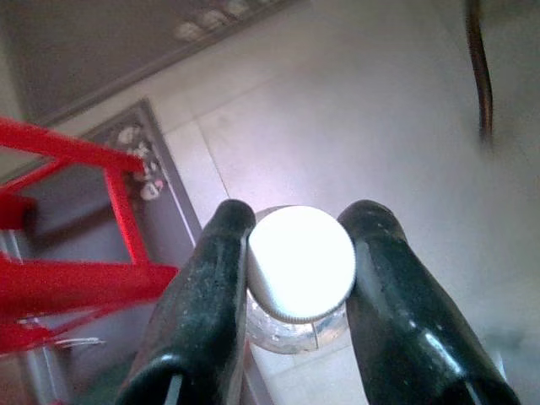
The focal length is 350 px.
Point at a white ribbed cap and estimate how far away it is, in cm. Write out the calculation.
Location: (300, 251)
Edges: (301, 206), (301, 322)
Size in the image = 322 - 206 = 116 px
Actual size ≈ 2.8 cm
Depth = focal length * actual size / size in the image = 350 * 2.8 / 116 = 8.4 cm
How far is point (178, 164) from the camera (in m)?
0.78
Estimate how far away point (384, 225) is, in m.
0.08
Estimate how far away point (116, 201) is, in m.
0.69
